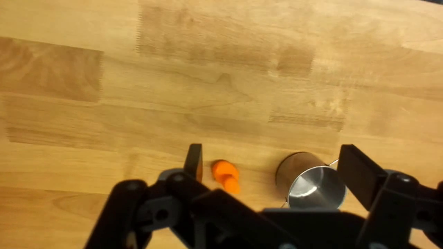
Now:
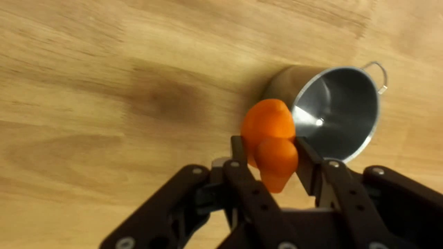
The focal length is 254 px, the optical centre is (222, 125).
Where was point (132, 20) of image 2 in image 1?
[201, 142]
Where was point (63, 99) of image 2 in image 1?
hidden
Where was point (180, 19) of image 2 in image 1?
[225, 138]
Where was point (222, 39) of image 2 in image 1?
[249, 145]
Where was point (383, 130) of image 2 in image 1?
hidden
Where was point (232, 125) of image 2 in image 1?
[259, 189]
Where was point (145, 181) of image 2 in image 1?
hidden
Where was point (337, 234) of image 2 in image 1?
on the gripper
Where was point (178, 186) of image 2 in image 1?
on the gripper
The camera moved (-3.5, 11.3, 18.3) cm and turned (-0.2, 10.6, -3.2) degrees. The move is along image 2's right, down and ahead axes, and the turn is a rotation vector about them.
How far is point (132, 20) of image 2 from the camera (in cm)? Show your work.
In image 1: (201, 142)
Lens distortion: small
Corrected for the turn = (201, 142) rotated by (0.2, -10.6, 3.2) degrees = (151, 139)
Disparity in y = 139 − 20 = 119 px
Pixels from centre = 139 − 125 = 14 px
Depth = (focal length × move down − pixels from centre × move ahead) ÷ disparity = (254 × 11.3 − 14 × 18.3) ÷ 119 = (2870.2 − 256.2) ÷ 119 = 2614 ÷ 119 = 22.0 cm
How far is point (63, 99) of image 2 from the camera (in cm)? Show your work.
In image 1: hidden, so can't triangulate
Depth ≈ 22.1 cm
